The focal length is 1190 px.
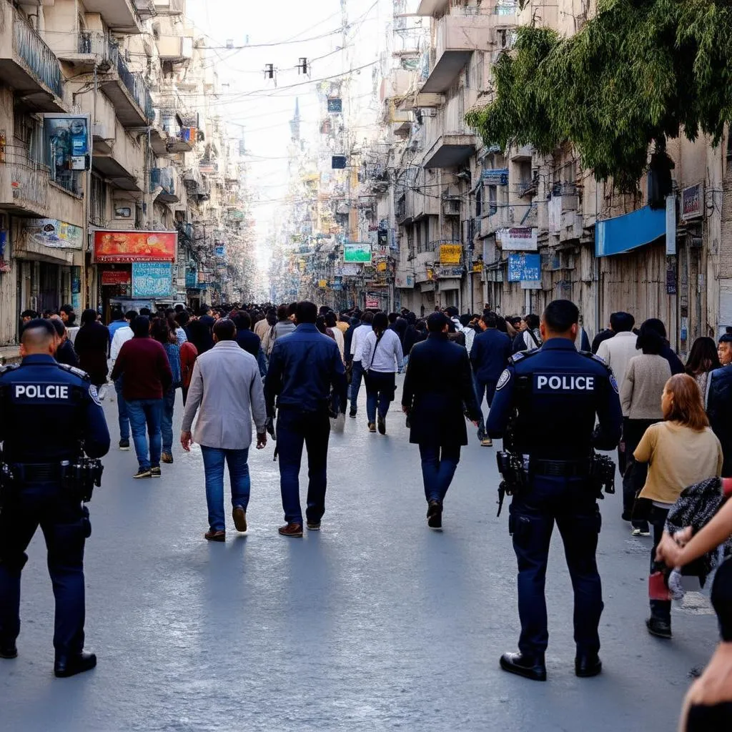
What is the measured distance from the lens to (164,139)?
55281 mm

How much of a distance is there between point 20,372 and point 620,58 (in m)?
11.9

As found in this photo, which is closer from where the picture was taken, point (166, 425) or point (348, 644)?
point (348, 644)

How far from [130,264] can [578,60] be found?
29578mm

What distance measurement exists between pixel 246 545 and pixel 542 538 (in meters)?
3.72

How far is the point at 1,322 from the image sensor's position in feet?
91.6

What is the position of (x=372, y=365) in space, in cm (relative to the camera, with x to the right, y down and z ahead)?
(10, -1, 1745)

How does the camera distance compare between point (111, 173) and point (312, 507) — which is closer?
point (312, 507)

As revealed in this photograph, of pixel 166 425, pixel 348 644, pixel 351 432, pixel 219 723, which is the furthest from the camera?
pixel 351 432

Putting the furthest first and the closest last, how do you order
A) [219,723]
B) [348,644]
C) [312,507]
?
[312,507] → [348,644] → [219,723]

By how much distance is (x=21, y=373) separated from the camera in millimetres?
5922

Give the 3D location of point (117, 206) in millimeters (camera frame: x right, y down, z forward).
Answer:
(-10044, -6431, 48156)

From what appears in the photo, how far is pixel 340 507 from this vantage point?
10.9 meters

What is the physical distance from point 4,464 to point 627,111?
1170cm

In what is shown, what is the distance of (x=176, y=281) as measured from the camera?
6122 cm

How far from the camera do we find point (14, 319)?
95.9ft

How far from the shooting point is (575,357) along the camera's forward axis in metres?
6.07

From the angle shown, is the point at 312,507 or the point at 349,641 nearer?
the point at 349,641

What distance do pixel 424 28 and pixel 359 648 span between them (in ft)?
215

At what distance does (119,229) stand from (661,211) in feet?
96.2

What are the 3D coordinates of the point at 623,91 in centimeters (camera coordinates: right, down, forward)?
(341, -363, 1577)

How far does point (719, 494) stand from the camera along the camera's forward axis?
502 centimetres

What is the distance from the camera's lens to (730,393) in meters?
7.57
